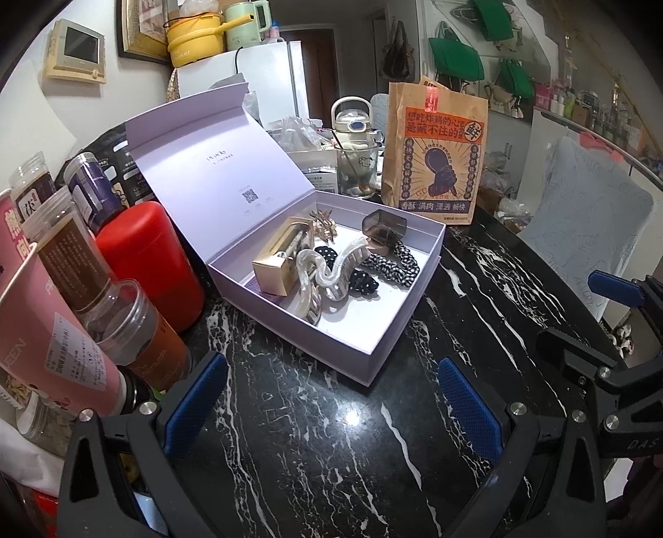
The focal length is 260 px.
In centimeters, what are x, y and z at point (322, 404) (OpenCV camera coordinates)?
(-0.7, 11.4, 21.4)

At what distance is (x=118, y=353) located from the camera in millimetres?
156

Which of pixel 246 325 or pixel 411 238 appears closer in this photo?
pixel 246 325

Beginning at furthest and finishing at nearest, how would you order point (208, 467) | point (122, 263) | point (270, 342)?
1. point (270, 342)
2. point (122, 263)
3. point (208, 467)

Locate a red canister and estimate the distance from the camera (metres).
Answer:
(148, 256), 0.210 metres

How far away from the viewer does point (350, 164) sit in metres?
0.475

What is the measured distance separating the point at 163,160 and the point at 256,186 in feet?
0.489

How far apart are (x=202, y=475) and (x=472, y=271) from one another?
405 millimetres

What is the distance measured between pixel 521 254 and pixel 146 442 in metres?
0.486

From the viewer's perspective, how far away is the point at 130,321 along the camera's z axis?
0.539 feet

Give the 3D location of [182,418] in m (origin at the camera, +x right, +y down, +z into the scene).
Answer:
(-0.049, 0.046, 0.065)

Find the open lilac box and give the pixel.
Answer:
(373, 344)

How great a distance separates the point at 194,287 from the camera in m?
0.284

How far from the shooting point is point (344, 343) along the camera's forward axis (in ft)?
0.647

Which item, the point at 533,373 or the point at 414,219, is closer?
the point at 533,373

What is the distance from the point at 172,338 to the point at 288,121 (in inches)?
18.44

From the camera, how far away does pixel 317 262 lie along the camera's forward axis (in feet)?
0.955

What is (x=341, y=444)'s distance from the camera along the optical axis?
0.185m

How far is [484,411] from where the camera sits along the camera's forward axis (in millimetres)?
65
